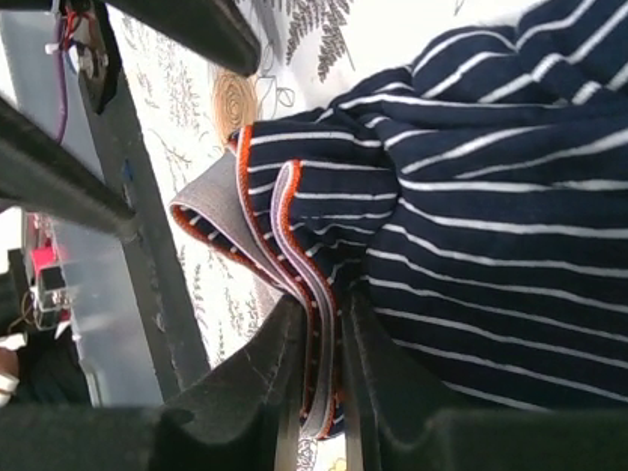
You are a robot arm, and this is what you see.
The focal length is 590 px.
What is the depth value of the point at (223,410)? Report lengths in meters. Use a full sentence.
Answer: From the viewpoint of this photo, the point at (223,410) is 0.076 m away.
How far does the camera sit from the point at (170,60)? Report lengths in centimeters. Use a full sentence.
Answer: The estimated depth of the point at (170,60) from the camera is 26.6 cm.
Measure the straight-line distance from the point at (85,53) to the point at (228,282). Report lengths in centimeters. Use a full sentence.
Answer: The 3D distance between the point at (85,53) and the point at (228,282) comes to 22.2 cm.
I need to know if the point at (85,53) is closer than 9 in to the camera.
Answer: no
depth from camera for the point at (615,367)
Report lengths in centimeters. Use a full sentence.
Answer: Measured from the camera, the point at (615,367) is 8.5 cm away.
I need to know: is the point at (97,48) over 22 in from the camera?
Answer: no
